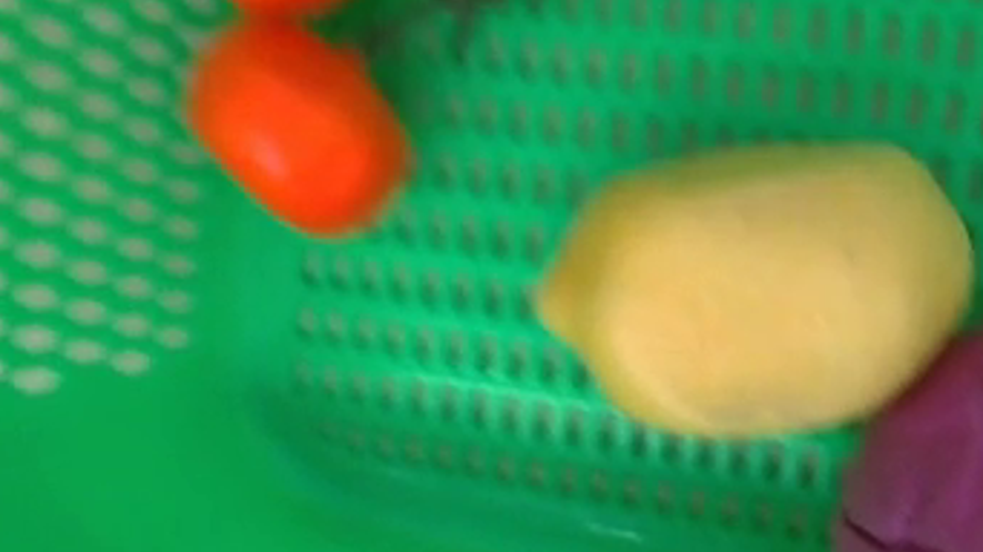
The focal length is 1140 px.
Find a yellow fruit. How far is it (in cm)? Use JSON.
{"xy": [748, 291], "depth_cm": 17.4}
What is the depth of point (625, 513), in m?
0.232
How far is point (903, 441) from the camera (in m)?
0.180
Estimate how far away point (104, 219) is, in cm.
20.4
